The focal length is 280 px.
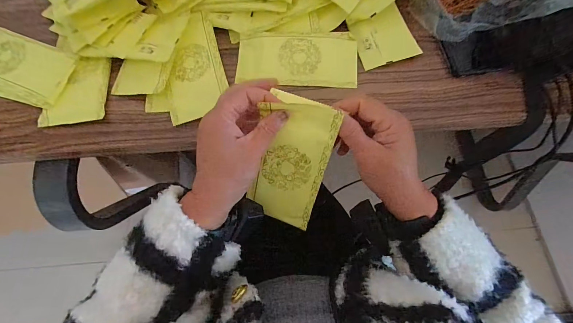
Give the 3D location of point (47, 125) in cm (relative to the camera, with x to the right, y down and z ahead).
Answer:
(-32.0, -4.7, 36.8)

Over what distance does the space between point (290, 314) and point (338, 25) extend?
0.385m

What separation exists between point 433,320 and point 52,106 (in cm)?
49.4

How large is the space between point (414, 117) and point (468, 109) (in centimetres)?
7.1

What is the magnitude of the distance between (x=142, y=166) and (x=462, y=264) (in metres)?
0.897

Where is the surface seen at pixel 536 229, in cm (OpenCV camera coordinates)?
(94.6, 25.8, 104.1)

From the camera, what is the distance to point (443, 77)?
39.4 cm

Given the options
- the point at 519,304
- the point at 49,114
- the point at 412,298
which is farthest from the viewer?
the point at 49,114

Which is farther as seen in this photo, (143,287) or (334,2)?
(334,2)

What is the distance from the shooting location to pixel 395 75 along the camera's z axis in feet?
1.312

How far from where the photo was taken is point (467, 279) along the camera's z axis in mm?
268

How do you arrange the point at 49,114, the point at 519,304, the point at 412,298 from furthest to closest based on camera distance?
1. the point at 49,114
2. the point at 519,304
3. the point at 412,298

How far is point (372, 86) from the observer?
0.394 metres

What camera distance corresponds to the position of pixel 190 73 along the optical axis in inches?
14.91

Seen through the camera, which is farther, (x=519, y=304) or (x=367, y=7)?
(x=367, y=7)

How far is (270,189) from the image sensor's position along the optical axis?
0.334 m

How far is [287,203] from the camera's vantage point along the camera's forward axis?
33.8cm

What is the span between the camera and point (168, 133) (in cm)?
36.6

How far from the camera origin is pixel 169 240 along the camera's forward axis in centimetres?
24.0

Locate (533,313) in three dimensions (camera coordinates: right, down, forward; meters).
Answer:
(0.242, 0.149, 0.270)

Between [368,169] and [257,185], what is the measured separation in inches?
5.32

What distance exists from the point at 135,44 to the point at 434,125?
1.427ft

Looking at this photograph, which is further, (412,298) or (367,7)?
(367,7)
